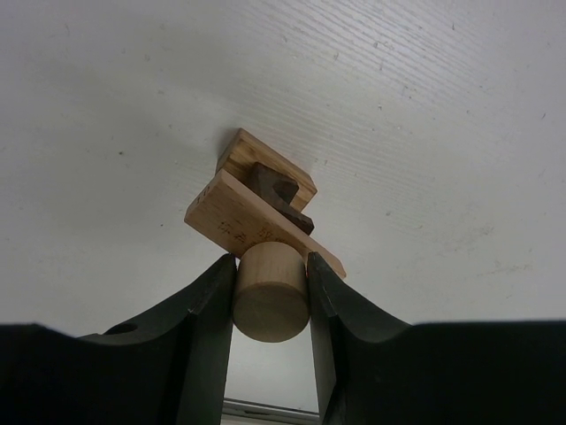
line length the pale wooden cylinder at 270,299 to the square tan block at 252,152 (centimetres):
10.7
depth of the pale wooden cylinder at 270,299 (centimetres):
12.4
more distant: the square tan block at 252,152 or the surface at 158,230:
surface at 158,230
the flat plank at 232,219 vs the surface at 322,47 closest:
flat plank at 232,219
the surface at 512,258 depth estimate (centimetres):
30.7
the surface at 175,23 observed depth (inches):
7.7
